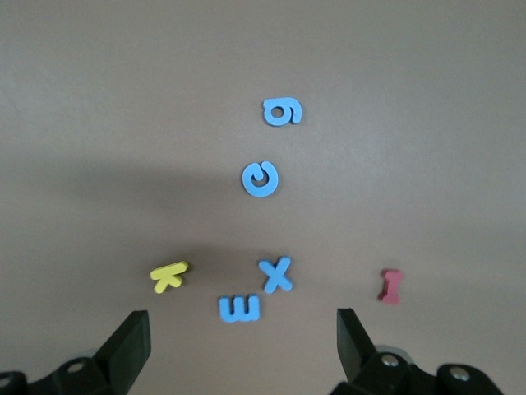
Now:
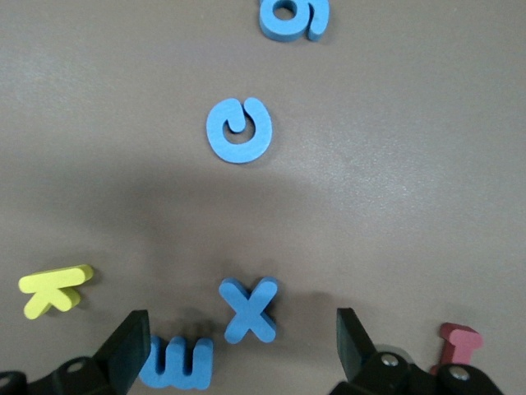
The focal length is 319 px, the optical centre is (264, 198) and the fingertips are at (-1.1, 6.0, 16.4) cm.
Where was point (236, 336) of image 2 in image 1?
[270, 289]
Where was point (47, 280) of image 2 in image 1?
[165, 271]
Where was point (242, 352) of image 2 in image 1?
[275, 297]
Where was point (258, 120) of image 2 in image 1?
[270, 173]
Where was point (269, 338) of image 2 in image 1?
[289, 288]
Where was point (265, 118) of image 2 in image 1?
[273, 171]
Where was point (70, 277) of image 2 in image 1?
[177, 268]
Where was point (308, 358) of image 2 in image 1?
[312, 296]
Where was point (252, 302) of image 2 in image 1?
[277, 270]
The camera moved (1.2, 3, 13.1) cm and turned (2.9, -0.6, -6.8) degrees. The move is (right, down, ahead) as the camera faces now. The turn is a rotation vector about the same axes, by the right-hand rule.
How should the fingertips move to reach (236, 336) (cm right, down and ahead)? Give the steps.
In image 1: (270, 289)
Lens distortion: small
With the camera's turn undone = (270, 289) rotated by (-2.9, 0.6, 6.8) degrees = (261, 307)
Parallax in y = 307 - 336 = -29 px
Pixels from centre = 307 - 198 = 109 px
Depth = (focal length * move down - pixels from centre * move ahead) / parallax = (319 * 3 - 109 * 13.1) / (-29) = (957 - 1427.9) / (-29) = -470.9 / (-29) = 16.2 cm
Right of the camera = (x - centre x) * depth / focal length = (236 - 264) * 16.2 / 319 = -1.4 cm
Down from the camera = (y - centre y) * depth / focal length = (336 - 198) * 16.2 / 319 = 7.0 cm
Offset = (right, down, depth) - fingertips = (-1.4, 7.0, 16.2) - (-1.1, 6.0, 16.4) = (-0.3, 1.0, -0.2) cm
Between the fingers? maybe
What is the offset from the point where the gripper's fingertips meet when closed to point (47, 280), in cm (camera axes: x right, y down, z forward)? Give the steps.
In image 1: (165, 271)
Lens distortion: small
With the camera's turn undone = (165, 271) rotated by (-2.9, 0.6, 6.8) degrees = (159, 276)
Parallax in x = 159 - 47 = 112 px
Pixels from centre = 159 - 264 = -105 px
Depth = (focal length * move right - pixels from centre * move ahead) / parallax = (319 * 1.2 - (-105) * 13.1) / 112 = (382.8 - (-1375.5)) / 112 = 1758.3 / 112 = 15.7 cm
Right of the camera = (x - centre x) * depth / focal length = (47 - 264) * 15.7 / 319 = -10.7 cm
Down from the camera = (y - centre y) * depth / focal length = (280 - 198) * 15.7 / 319 = 4.0 cm
Offset = (right, down, depth) - fingertips = (-10.7, 4.0, 15.7) - (-1.1, 6.0, 16.4) = (-9.6, -2.0, -0.7) cm
Between the fingers? no
